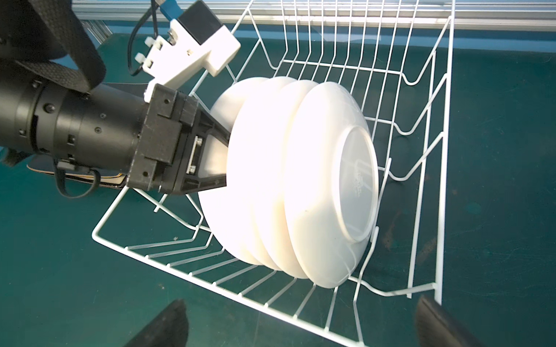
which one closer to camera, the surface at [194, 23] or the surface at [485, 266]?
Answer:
the surface at [194, 23]
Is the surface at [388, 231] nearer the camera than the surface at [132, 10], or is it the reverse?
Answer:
the surface at [388, 231]
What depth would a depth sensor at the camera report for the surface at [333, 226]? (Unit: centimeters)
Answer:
~21.4 cm
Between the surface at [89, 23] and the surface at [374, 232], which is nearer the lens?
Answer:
the surface at [374, 232]
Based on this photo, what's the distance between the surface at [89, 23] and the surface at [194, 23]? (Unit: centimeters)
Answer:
~73.7 cm
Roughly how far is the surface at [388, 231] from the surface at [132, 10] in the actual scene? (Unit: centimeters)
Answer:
~71.9 cm
